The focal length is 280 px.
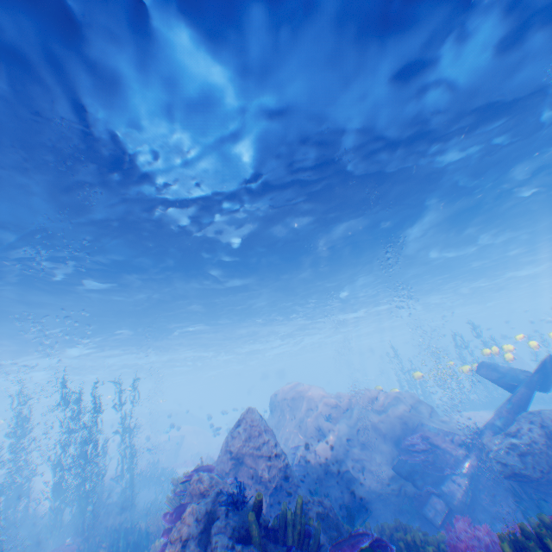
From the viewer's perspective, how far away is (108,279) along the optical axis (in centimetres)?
1551

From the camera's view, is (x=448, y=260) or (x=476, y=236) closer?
(x=476, y=236)

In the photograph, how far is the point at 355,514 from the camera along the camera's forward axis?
36.2ft

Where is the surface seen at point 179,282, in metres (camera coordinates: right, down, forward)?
(-6.16, 0.41, 17.69)

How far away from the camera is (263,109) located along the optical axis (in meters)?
8.16

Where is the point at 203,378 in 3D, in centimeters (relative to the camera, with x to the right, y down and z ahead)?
(-1908, 2708, 7312)

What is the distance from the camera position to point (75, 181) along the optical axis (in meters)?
9.19

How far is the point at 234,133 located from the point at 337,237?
9374 mm

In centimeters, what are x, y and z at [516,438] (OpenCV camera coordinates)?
(783, 530, 900)

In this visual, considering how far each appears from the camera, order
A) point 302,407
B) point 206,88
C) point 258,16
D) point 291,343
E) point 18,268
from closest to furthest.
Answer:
point 258,16
point 206,88
point 18,268
point 302,407
point 291,343

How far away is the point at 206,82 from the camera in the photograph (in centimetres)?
719

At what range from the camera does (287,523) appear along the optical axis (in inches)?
207

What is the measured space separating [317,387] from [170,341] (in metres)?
18.7

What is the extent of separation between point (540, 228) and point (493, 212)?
309 inches

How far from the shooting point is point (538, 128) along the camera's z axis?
36.8ft

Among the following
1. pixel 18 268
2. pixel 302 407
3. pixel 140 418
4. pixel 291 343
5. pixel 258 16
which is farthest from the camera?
pixel 291 343

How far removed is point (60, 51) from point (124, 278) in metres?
11.7

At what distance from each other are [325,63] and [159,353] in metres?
35.8

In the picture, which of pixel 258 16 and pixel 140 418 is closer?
pixel 258 16

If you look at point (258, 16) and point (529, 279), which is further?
point (529, 279)

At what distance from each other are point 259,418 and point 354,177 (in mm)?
10777

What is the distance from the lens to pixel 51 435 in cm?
3878

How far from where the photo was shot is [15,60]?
604cm
